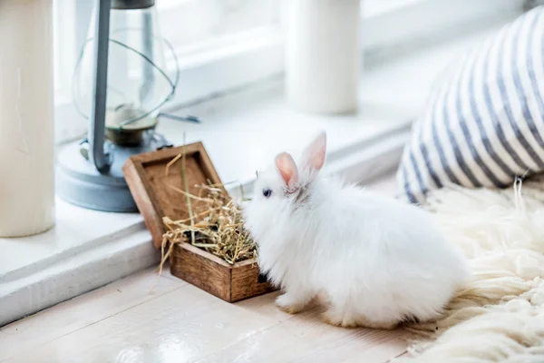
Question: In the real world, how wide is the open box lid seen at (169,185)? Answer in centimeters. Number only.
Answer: 9.2

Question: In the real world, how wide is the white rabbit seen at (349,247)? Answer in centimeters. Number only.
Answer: 13.0

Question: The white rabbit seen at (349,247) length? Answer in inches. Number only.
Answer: 7.8

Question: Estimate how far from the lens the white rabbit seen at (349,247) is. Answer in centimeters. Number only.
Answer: 128.4

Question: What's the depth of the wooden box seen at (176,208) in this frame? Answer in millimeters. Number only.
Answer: 1443

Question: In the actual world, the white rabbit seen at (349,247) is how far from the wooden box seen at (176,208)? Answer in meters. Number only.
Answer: 0.232

